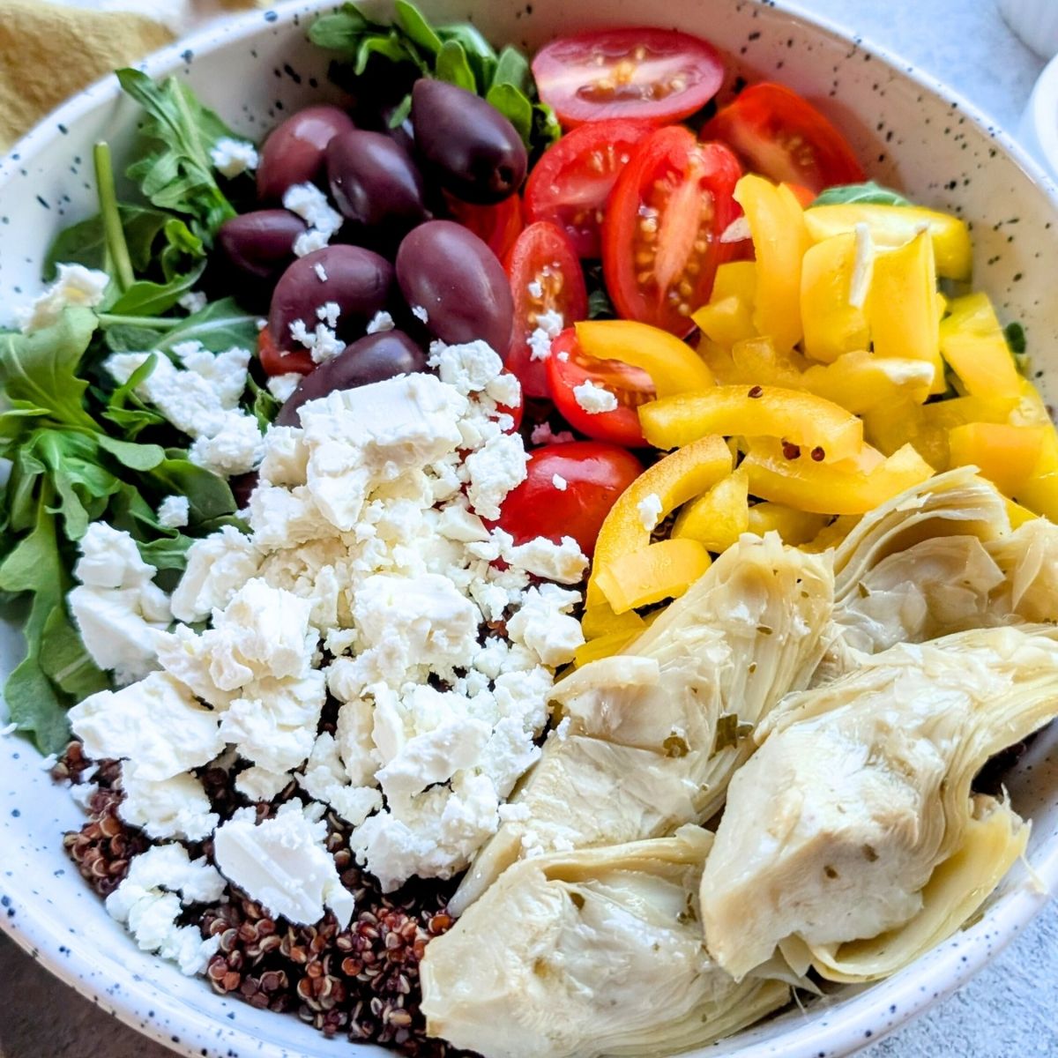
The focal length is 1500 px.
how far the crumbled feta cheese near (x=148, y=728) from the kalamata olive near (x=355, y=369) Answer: approx 0.052 m
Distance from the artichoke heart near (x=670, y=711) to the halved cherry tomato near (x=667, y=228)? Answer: They're about 0.071 m apart.
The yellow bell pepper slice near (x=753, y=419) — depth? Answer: 0.193 m or so.
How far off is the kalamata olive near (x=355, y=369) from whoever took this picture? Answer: 0.193 m from the camera.
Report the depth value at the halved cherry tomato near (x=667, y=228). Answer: Looks like 0.207 m.
